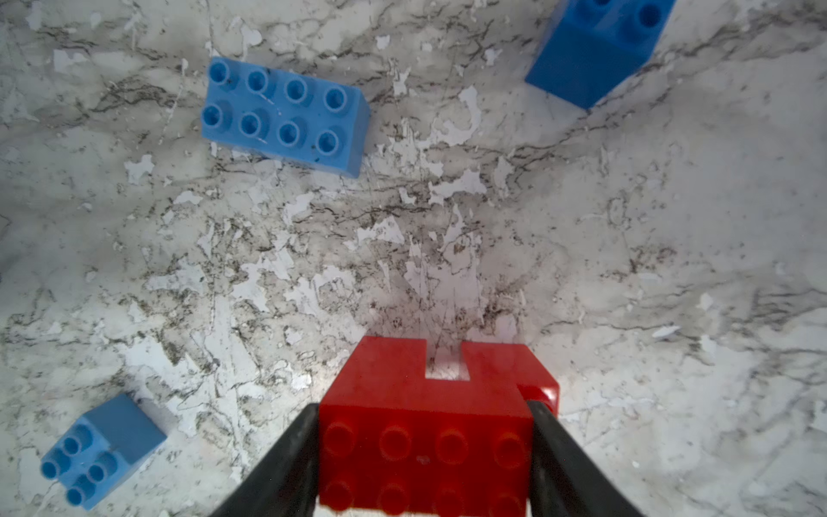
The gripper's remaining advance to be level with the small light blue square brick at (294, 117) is 7 cm.
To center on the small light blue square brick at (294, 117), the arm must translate left.
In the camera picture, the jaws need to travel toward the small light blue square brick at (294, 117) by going up.
